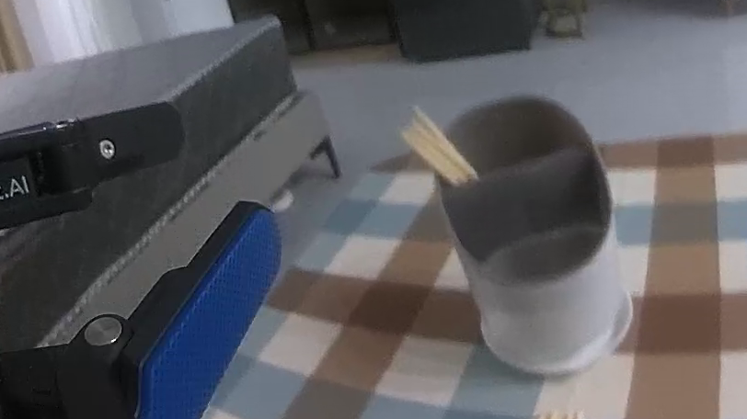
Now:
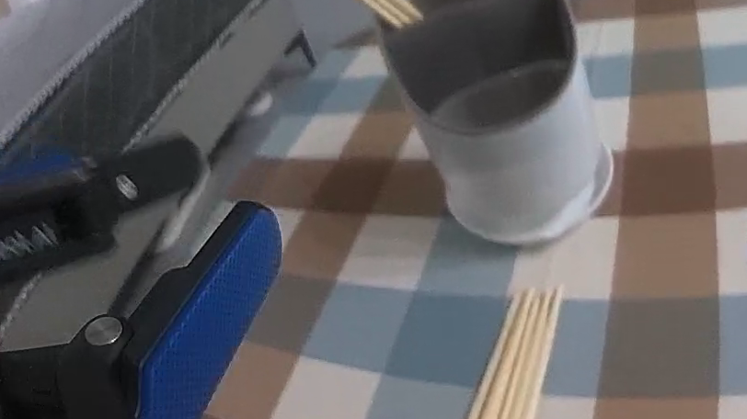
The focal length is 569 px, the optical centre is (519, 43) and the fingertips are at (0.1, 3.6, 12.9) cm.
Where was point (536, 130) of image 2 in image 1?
[569, 283]
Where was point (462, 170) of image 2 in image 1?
[502, 310]
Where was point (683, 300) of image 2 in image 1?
out of view
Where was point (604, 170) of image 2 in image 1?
[624, 314]
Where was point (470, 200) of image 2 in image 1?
[503, 333]
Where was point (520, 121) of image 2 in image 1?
[556, 277]
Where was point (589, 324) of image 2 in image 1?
out of view
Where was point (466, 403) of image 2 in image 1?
out of view
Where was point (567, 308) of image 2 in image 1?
out of view
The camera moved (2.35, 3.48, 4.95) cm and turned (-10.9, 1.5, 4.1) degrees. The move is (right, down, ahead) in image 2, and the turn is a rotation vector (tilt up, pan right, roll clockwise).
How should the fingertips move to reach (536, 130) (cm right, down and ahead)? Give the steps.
Match in image 1: (569, 283)
Lens distortion: too large to triangulate
Depth ≈ 30.0 cm
Right of the camera = (x − centre x) × depth / focal length = (536 − 519) × 30.0 / 569 = 0.9 cm
Down from the camera = (y − centre y) × depth / focal length = (130 − 43) × 30.0 / 569 = 4.6 cm
Offset = (right, down, depth) − fingertips = (0.9, 4.6, 30.0) − (0.1, 3.6, 12.9) = (0.8, 1.0, 17.1) cm
Would closing now pinch that exact spot? no
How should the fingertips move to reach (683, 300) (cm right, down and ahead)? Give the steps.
Match in image 1: out of view, so can't triangulate
Depth ≈ 28.7 cm
Right of the camera ≈ 9.3 cm
Down from the camera ≈ 14.5 cm
Offset = (right, down, depth) − fingertips = (9.3, 14.5, 28.7) − (0.1, 3.6, 12.9) = (9.2, 10.9, 15.8) cm
Would closing now pinch that exact spot? no
